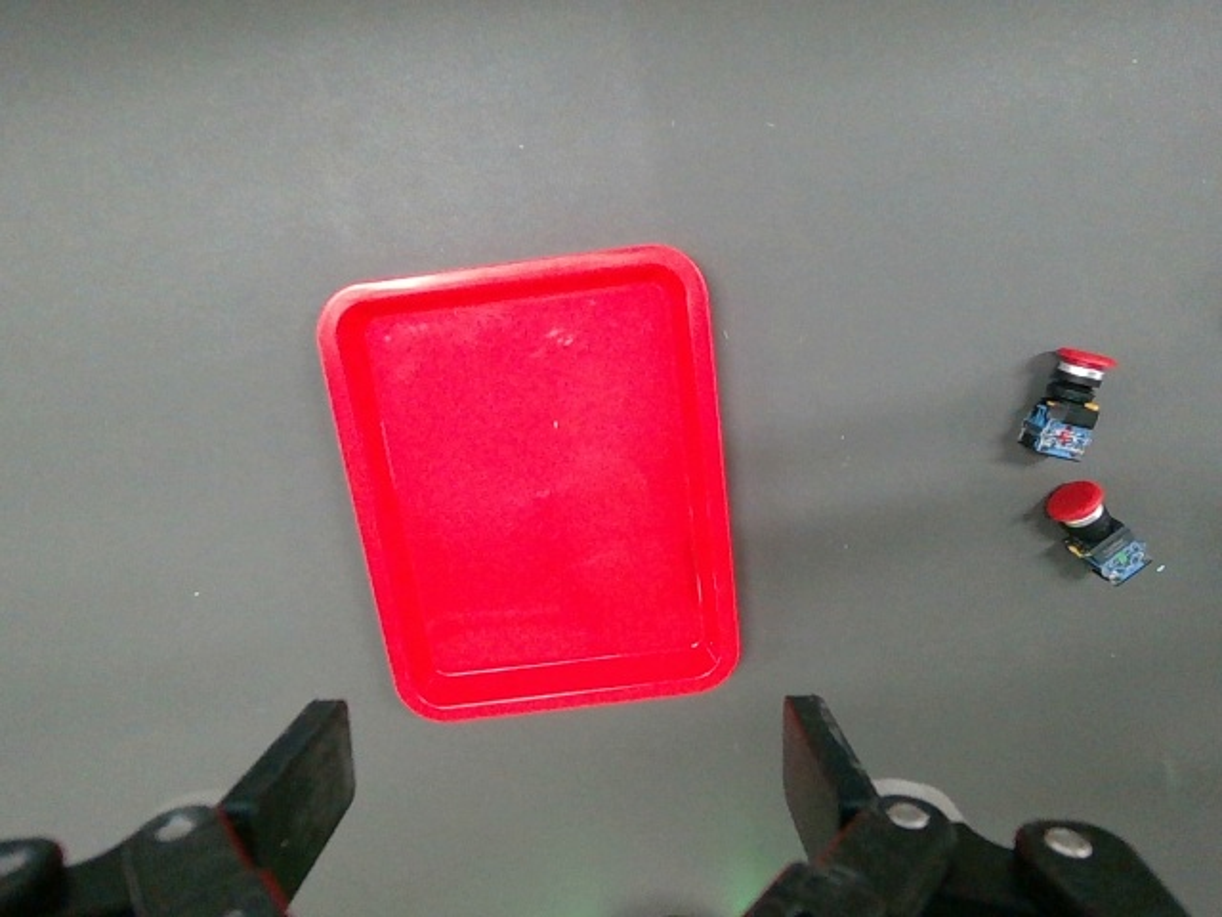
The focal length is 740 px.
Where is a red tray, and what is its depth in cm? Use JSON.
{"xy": [526, 478], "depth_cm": 55.3}
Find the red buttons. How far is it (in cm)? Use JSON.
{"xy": [1070, 407], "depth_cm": 51.9}
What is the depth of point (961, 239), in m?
0.514
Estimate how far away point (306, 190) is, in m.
0.502
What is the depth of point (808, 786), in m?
0.131
